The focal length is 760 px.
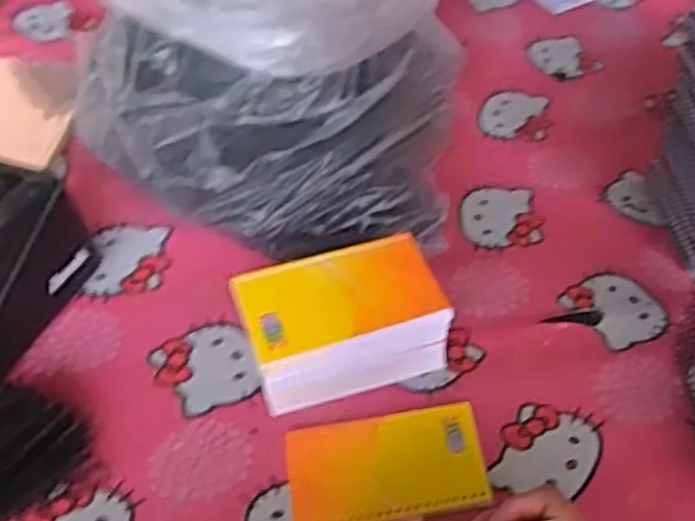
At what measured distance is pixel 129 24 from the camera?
0.63 m

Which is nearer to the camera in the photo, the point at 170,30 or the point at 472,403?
the point at 472,403

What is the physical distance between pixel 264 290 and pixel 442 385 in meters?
0.14

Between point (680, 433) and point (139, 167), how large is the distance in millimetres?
453

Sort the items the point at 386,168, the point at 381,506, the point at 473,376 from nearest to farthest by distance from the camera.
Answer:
the point at 381,506
the point at 473,376
the point at 386,168

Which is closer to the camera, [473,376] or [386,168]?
[473,376]

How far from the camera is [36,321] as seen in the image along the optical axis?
627 mm

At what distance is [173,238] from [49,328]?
0.12 metres

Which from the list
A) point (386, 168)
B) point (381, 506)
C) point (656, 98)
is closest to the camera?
point (381, 506)

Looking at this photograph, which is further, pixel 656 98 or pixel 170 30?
pixel 656 98

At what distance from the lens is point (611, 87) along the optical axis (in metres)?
0.82

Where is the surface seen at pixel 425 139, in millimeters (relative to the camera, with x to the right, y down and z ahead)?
(75, -107, 710)

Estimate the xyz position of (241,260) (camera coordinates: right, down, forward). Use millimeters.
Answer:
(-84, 3, 679)

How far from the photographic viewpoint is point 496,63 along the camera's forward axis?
875 mm

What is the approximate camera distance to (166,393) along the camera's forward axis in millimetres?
587

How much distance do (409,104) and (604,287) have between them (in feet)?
0.75

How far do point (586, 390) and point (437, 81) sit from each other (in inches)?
13.04

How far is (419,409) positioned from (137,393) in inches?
8.09

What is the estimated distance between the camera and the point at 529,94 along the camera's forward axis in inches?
32.21

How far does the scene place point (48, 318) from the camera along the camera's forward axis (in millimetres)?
638

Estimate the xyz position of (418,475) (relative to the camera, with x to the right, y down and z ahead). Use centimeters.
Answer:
(4.8, 14.7, 50.8)

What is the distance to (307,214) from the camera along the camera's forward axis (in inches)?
24.86

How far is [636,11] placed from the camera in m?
0.95
